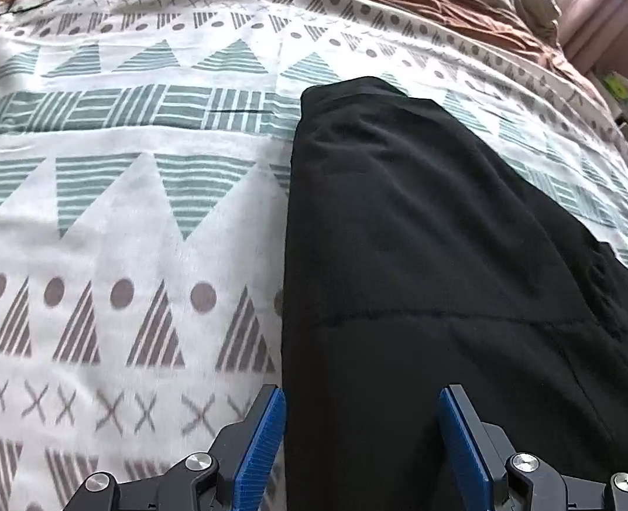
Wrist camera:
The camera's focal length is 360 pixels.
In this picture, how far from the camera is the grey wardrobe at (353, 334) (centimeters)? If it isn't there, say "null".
null
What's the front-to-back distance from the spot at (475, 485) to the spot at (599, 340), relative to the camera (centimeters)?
About 8.2 cm.
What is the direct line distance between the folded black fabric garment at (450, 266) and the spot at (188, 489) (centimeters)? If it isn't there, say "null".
Looks like 13.1 cm.
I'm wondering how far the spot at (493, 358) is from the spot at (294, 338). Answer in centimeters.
That's roughly 8.2 cm.
